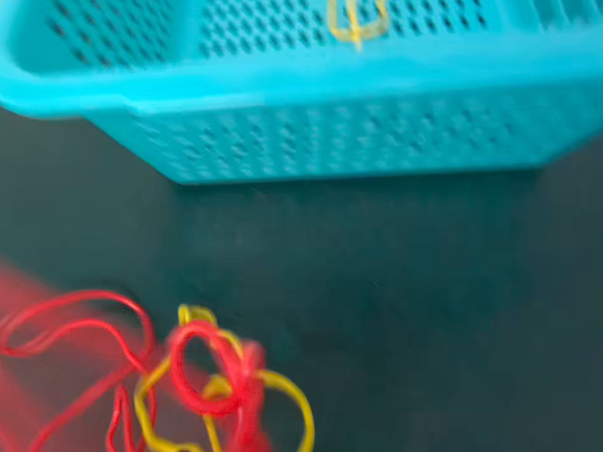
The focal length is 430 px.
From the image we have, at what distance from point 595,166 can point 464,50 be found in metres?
0.142

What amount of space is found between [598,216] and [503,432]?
0.101 m

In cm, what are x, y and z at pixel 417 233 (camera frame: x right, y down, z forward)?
(5.1, 0.3, 21.4)

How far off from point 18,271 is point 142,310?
76 mm

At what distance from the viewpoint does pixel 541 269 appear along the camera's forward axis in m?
0.205

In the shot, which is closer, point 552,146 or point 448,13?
point 552,146

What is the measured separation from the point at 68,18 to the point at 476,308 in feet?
0.678

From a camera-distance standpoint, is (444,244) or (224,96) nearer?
(224,96)

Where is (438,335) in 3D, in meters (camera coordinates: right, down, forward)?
(0.055, 0.043, 0.193)

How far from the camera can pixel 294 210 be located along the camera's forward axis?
0.220 meters

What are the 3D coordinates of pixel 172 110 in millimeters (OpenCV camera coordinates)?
(-37, -31, 119)

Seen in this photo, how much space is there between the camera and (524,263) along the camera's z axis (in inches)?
8.14

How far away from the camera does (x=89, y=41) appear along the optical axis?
179 mm

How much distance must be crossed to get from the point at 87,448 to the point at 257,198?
13.4 centimetres

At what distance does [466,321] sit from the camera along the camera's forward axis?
196 millimetres

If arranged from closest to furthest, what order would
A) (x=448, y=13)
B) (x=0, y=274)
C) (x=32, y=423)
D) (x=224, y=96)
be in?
(x=224, y=96)
(x=32, y=423)
(x=0, y=274)
(x=448, y=13)

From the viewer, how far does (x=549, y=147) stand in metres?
0.203

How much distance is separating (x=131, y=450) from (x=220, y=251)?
92 millimetres

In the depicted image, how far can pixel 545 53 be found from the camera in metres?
0.119

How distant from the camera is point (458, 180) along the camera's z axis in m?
0.225

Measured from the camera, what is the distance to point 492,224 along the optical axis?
0.705ft

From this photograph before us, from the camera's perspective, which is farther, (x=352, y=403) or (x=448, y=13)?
(x=448, y=13)

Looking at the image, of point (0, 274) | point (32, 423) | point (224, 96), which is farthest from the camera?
point (0, 274)
